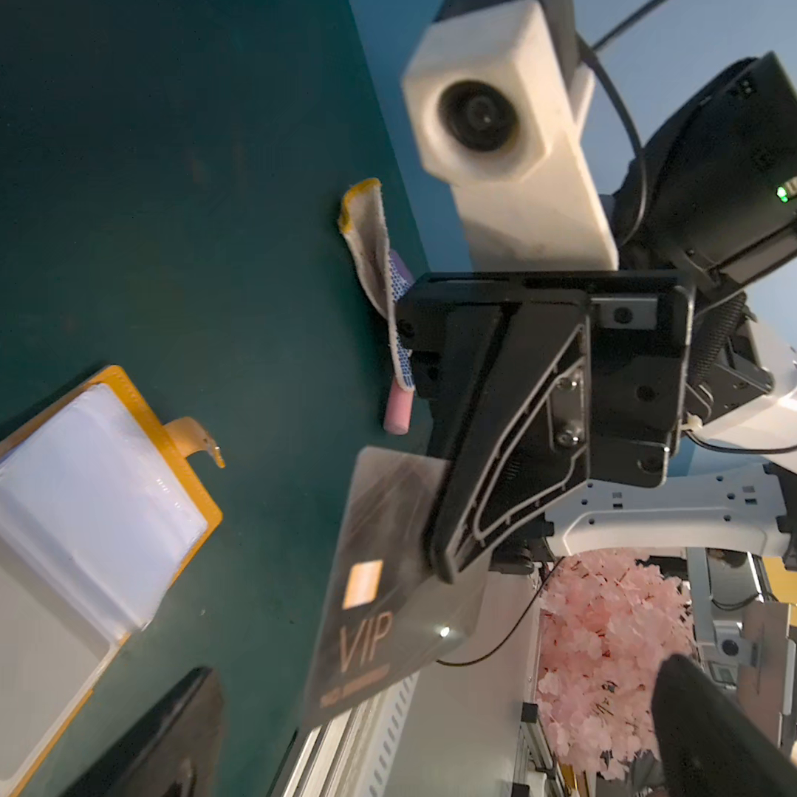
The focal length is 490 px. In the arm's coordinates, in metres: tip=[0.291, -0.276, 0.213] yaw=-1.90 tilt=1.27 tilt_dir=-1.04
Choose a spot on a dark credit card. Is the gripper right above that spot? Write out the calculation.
Dark credit card: at (380, 601)
Where the gripper would land: (331, 685)
Gap right in the image: about 0.008 m
Gap up in the image: about 0.014 m
Image right, in the arm's axes = (cos(yaw), sin(yaw)) = (cos(-1.90), sin(-1.90)) = (-0.323, -0.946)
Image up, in the arm's axes = (-sin(yaw), cos(yaw)) = (0.946, -0.323)
Move = gap right * image right + gap up * image up = 0.008 * (-0.323, -0.946) + 0.014 * (0.946, -0.323) = (0.011, -0.012) m
New position = tip + move = (0.291, -0.276) + (0.011, -0.012) = (0.302, -0.288) m
Distance to move = sqrt(0.011^2 + (-0.012)^2) = 0.016 m
Lined up (within 0.02 m)? 0.016 < 0.02, so yes
